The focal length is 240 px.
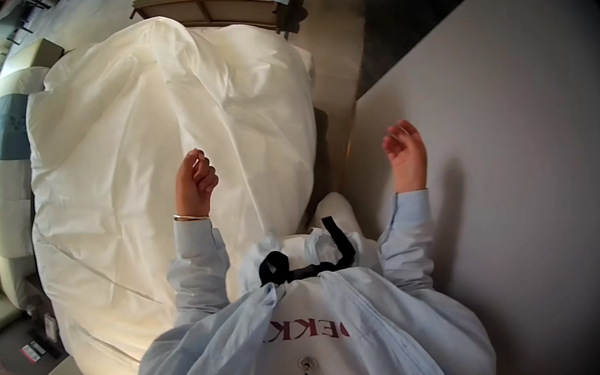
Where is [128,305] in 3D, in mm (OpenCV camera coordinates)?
(-691, 474, 712)

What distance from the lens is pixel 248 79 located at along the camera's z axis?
56.7 cm

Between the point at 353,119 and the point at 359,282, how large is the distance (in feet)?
3.953

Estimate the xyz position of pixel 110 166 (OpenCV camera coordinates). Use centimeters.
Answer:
(-64.7, -8.2, 64.2)

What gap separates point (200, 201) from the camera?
0.370m

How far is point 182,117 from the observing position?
25.41 inches

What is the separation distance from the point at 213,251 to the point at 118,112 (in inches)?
25.84

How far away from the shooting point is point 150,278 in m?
0.715

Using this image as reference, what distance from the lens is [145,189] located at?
2.141 ft

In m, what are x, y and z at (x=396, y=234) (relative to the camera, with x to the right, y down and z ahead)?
(0.165, 0.078, 0.386)

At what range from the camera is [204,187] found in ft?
1.248

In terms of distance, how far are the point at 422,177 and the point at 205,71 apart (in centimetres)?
58.2

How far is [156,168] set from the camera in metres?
0.650

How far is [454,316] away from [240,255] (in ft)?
2.037

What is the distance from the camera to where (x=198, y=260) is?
0.337 m

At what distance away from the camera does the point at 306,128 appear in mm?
667

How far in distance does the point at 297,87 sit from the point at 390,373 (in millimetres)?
631
